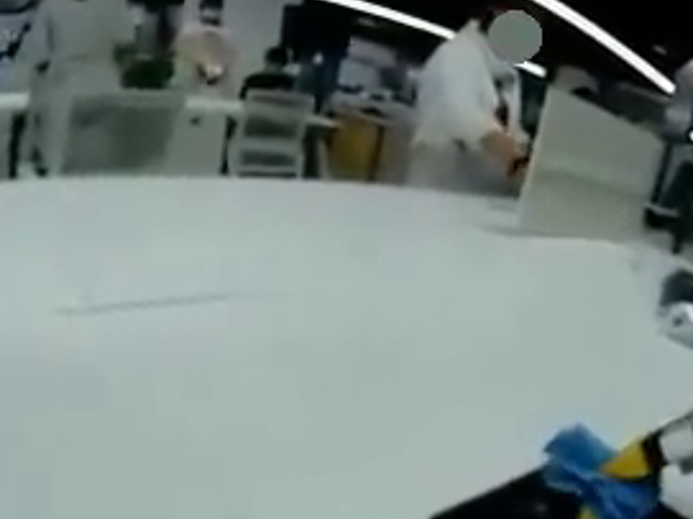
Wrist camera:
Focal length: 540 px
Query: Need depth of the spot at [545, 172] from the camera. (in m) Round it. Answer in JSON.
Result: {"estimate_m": 1.27}
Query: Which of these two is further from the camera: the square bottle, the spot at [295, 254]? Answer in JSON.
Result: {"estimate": null}
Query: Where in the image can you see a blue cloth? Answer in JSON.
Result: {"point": [586, 476]}
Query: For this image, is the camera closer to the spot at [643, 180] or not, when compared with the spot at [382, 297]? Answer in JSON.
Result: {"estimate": false}
